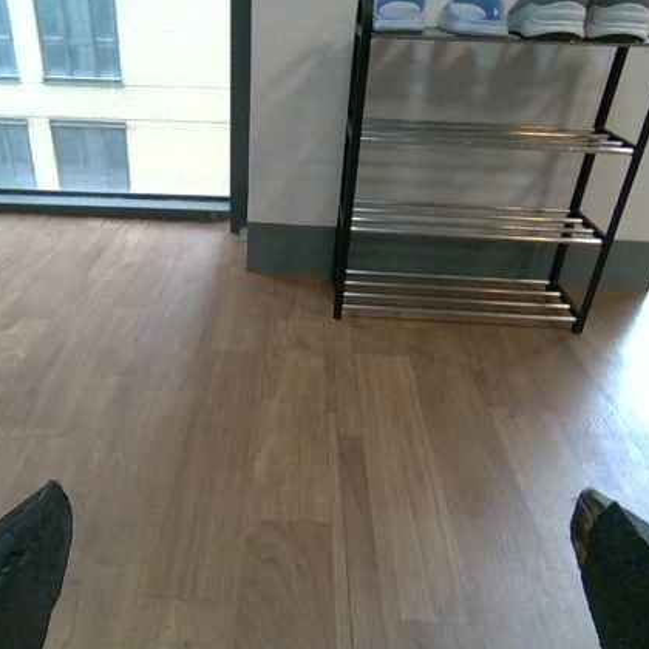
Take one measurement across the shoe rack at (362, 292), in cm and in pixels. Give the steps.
Real size ≈ 52.7 cm
Opposite edges: (345, 146), (641, 165)
Size in pixels = √((641 − 345)² + (165 − 146)²) = 297 px
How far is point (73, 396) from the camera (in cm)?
98.8
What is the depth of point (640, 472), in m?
0.84
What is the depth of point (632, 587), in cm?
8.3
